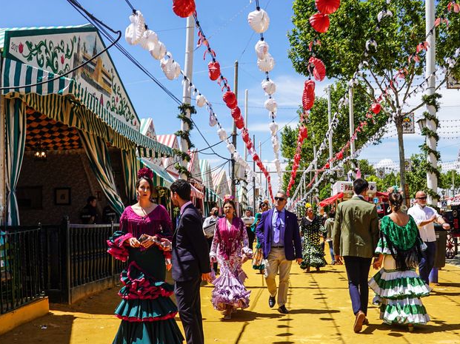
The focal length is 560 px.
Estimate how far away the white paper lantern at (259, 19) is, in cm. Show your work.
Edges: (259, 8), (259, 33)
Actual size: about 33.9 cm
Size in the image = 33 - 8 = 25 px
Depth = focal length * actual size / size in the image = 560 * 33.9 / 25 = 759.4 cm
